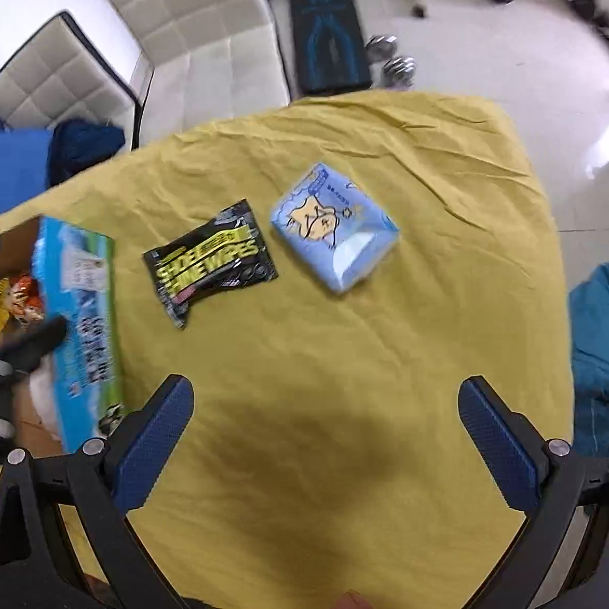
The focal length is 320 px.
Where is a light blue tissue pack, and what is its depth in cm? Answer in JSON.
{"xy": [335, 228], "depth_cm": 25.9}
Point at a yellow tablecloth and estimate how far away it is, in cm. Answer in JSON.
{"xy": [327, 350], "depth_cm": 27.9}
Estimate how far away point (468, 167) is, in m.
0.278
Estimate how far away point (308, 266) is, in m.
0.287
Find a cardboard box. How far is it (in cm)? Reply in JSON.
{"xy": [78, 329], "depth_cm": 24.6}
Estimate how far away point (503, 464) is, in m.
0.073
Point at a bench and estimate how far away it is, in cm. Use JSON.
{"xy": [327, 38], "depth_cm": 99.2}
